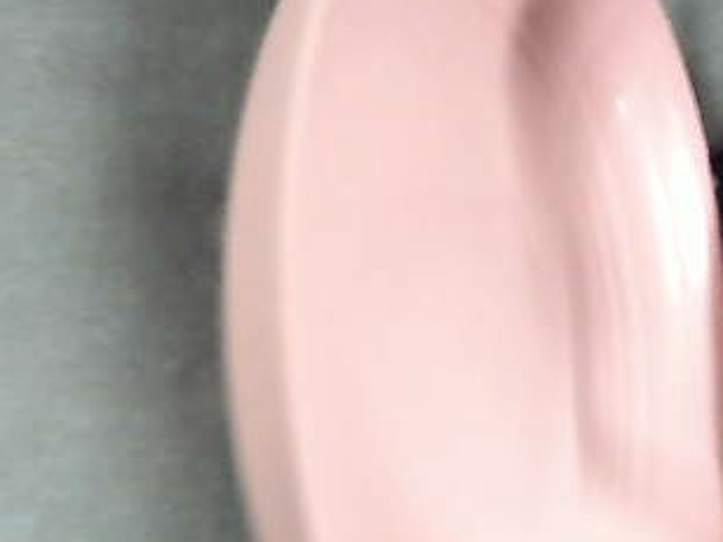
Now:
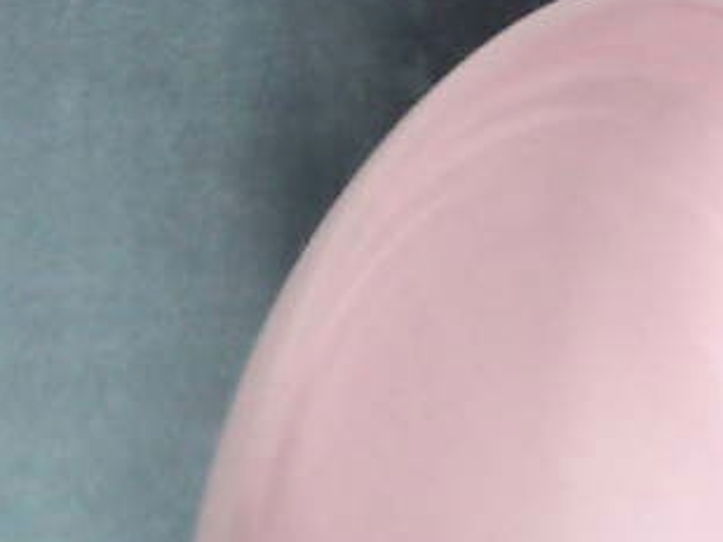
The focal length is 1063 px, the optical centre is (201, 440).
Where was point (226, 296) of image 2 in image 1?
[101, 245]
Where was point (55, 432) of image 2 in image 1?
out of view
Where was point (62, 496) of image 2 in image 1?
out of view
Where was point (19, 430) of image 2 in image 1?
out of view
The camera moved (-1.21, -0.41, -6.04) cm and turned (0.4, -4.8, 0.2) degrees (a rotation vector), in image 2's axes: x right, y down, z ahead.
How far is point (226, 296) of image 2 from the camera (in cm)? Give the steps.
In image 1: (101, 245)
Lens distortion: small
Without the rotation = (101, 245) rotated by (-0.4, 4.8, -0.2) degrees = (190, 254)
Shift in y = 254 - 296 = -42 px
Pixels from centre = 254 - 440 = -186 px
Depth = (focal length * move down - pixels from centre * move ahead) / shift = (1063 * (-0.41) - (-186) * (-6.04)) / (-42) = (-435.83 - 1123.44) / (-42) = -1559.27 / (-42) = 37.1 cm
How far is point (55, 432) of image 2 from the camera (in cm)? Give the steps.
In image 1: out of view, so can't triangulate
Depth by eye: about 38.0 cm
